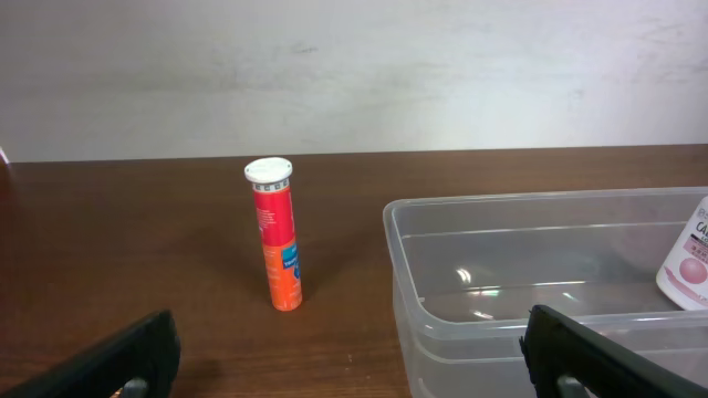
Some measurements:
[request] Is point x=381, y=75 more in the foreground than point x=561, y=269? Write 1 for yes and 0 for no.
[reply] 0
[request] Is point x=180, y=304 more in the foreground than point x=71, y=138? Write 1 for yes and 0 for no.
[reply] 1
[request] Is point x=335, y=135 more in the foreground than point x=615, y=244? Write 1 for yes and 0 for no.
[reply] 0
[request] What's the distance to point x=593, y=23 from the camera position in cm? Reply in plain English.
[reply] Depth: 55.4 centimeters.
